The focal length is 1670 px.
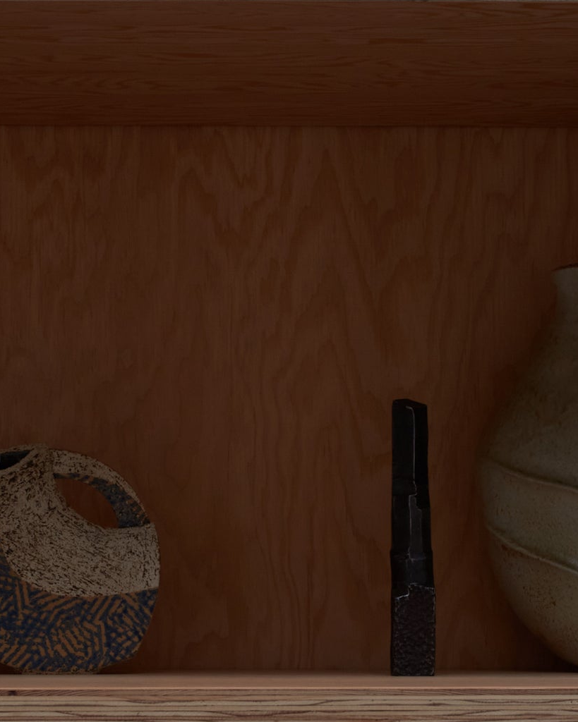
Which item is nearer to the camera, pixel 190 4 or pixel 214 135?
pixel 190 4

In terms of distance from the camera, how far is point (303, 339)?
139 cm

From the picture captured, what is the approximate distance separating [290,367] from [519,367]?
0.19m

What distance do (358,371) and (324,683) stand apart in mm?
354

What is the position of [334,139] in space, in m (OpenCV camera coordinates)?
(0.04, -0.18, 1.42)

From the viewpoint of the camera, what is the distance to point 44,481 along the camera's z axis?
1272 millimetres

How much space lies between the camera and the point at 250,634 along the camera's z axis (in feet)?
4.44

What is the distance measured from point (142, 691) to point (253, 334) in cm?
43

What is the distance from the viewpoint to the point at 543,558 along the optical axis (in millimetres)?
1252

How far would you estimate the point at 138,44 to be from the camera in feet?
3.88

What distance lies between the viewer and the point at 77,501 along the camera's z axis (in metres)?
1.36

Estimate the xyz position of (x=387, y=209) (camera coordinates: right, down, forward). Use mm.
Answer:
(81, -125, 1410)

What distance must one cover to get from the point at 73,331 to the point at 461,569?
0.38 metres

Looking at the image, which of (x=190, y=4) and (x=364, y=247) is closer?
(x=190, y=4)

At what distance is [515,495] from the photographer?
4.16 ft

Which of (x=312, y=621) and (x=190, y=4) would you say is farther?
(x=312, y=621)

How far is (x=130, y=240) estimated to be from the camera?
4.57ft

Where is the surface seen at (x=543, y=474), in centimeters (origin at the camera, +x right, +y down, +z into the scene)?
(19, 9, 126)

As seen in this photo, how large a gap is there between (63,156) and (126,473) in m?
0.27

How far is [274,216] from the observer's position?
140 cm

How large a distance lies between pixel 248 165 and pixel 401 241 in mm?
142
